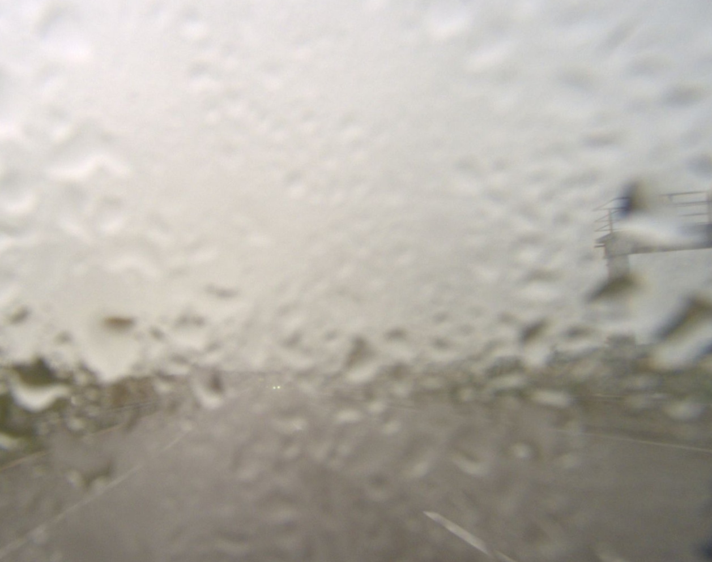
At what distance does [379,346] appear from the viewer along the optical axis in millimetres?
3766

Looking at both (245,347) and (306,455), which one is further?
(306,455)

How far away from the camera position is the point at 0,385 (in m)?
20.2

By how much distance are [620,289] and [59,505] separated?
54.2 ft

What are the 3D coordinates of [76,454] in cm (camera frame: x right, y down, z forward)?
(-687, 415, 1107)

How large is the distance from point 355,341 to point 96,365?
1772 inches

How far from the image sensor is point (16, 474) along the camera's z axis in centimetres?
847

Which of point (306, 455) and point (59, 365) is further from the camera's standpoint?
point (59, 365)

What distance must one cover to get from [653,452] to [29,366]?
31.5 meters

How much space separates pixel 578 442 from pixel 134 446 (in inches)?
440

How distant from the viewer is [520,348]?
319 centimetres

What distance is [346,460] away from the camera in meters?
10.4

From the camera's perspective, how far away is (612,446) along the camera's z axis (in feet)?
17.3

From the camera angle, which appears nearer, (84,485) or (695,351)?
(84,485)

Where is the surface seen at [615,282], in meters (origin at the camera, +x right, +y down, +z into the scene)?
(7.28, 0.29, 17.87)

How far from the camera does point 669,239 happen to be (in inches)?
714

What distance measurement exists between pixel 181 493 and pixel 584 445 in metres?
5.19

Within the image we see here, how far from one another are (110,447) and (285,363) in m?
11.4

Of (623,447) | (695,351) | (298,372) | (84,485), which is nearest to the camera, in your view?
(298,372)

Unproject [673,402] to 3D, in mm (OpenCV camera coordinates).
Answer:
(2610, 1105, 5082)

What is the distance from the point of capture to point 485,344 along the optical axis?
10.6ft

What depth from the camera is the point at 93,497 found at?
6557mm

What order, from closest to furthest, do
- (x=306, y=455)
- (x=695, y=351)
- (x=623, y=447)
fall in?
(x=623, y=447) < (x=306, y=455) < (x=695, y=351)
